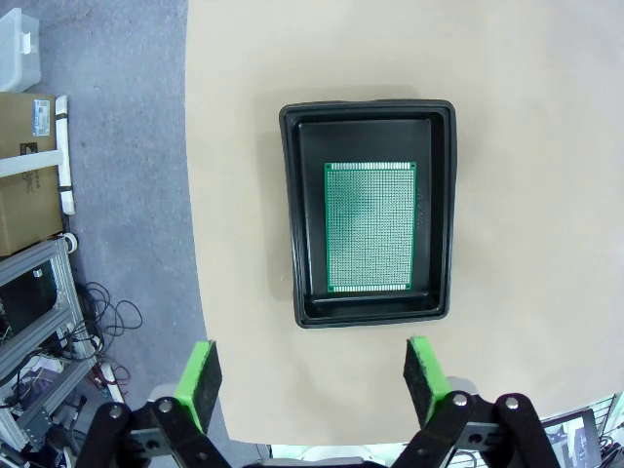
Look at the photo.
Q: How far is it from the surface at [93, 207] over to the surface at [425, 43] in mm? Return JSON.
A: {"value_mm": 1355}
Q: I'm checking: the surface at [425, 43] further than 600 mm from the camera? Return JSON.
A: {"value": false}
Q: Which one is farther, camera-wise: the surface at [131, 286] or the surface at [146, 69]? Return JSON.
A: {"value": "surface at [131, 286]"}
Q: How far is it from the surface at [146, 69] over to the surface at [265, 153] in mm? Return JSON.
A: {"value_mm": 1059}
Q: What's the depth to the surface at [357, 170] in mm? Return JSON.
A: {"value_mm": 295}
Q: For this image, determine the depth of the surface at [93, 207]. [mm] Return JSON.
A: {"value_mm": 1210}
